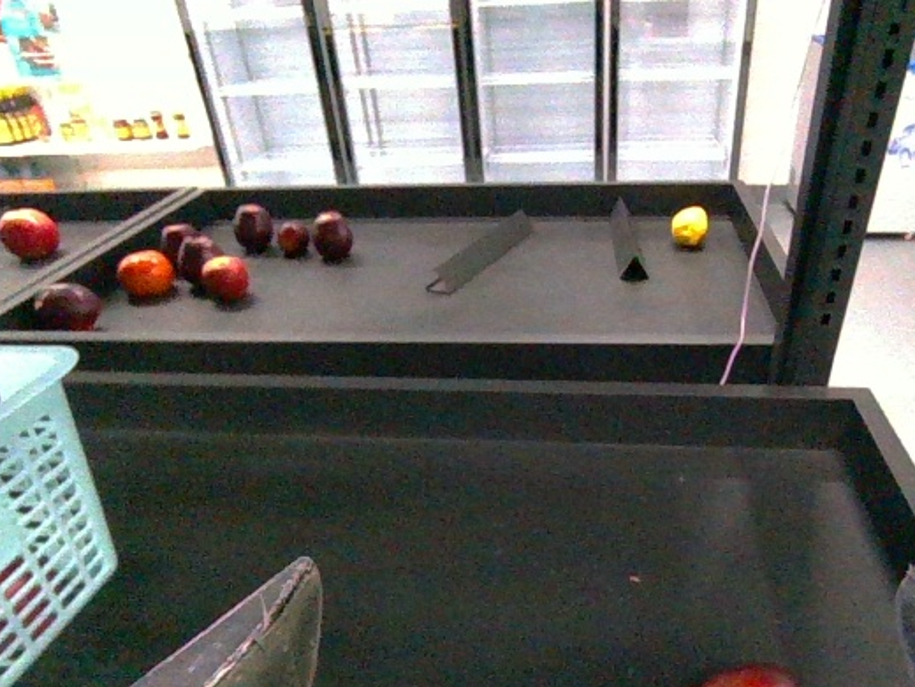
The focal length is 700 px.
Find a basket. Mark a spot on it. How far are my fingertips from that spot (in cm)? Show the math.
Where the fingertips would meet: pixel (606, 589), depth ≈ 10.0 cm
Basket: pixel (43, 511), depth ≈ 52.7 cm
Ahead = object depth - fingertip depth = 52.7 - 10.0 = 42.7 cm
Right of the fingertips ≈ -39.4 cm
Down from the fingertips ≈ 3.8 cm
Distance = √(ahead² + right² + down²) = √(42.7² + (-39.4)² + 3.8²) = 58.2 cm
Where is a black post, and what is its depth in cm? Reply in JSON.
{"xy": [841, 177], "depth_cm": 66.5}
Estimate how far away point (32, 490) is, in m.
0.506
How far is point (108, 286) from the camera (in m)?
1.209
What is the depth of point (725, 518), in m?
0.715
